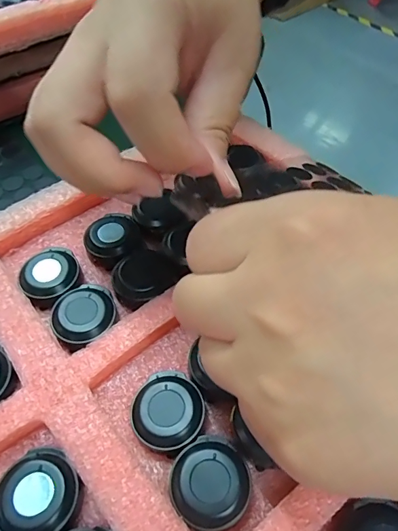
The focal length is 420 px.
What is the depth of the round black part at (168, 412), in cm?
17.0
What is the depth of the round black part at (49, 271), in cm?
20.9
